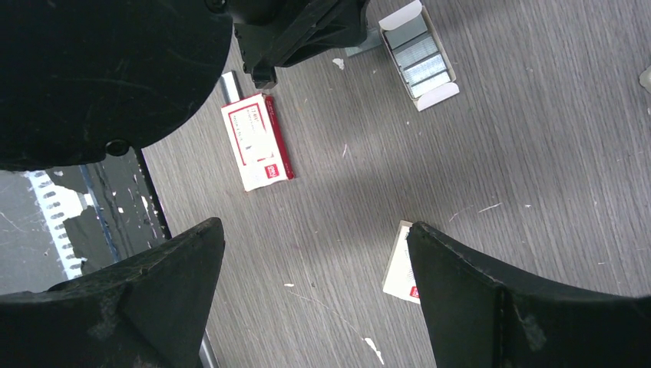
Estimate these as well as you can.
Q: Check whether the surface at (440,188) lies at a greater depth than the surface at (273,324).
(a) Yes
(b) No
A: (b) No
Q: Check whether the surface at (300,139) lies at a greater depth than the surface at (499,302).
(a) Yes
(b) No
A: (a) Yes
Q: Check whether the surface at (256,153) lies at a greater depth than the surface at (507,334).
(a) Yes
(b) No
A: (a) Yes
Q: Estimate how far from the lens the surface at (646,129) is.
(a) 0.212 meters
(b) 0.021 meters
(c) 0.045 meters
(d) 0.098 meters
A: (a) 0.212 meters
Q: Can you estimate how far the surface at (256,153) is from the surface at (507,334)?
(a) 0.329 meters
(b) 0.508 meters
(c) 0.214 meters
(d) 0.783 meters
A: (c) 0.214 meters
